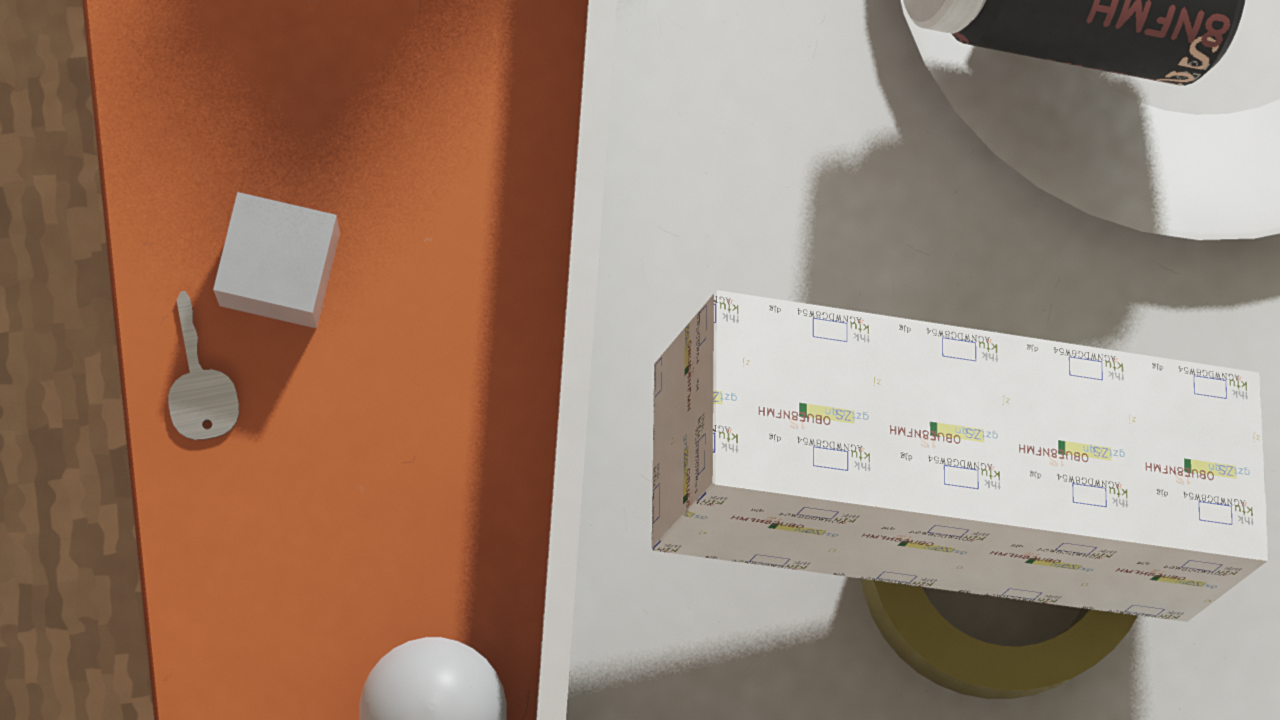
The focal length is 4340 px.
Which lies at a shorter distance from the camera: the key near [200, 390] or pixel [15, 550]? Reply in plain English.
That would be the key near [200, 390].
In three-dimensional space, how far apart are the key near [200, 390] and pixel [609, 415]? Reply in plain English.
Around 16 centimetres, point to point.
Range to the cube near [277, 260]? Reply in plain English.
168 centimetres.
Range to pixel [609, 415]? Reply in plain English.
The camera is 171 centimetres from pixel [609, 415].
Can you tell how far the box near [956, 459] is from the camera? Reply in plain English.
About 156 centimetres.
